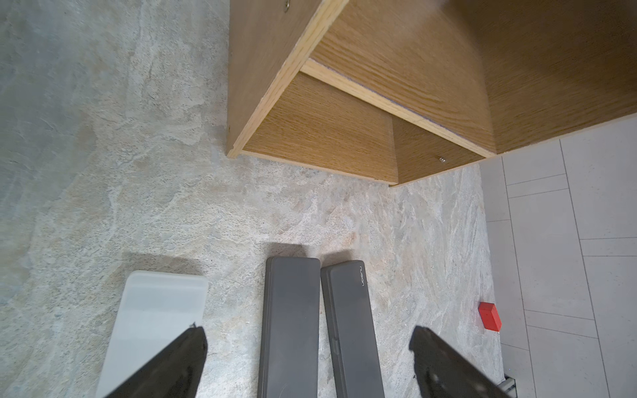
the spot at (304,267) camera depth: 11.0 inches
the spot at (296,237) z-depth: 12.0 inches
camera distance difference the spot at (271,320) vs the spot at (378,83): 3.0 inches
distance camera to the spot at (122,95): 8.8 inches
